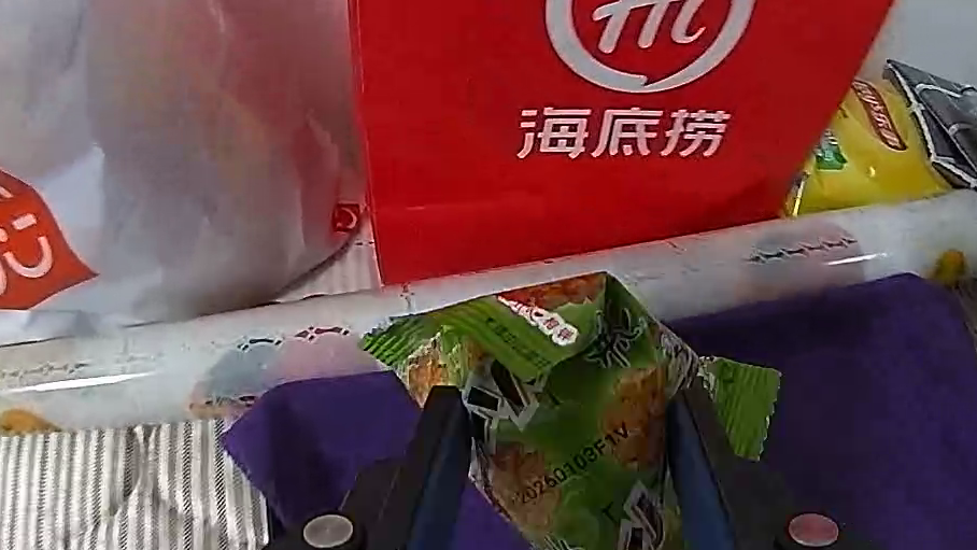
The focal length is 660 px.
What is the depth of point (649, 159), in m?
0.301
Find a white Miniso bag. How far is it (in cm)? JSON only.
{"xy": [38, 89], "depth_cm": 15.0}
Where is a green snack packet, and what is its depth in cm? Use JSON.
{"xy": [564, 376], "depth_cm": 11.0}
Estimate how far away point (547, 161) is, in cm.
29.1
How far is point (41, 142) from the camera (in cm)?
16.1
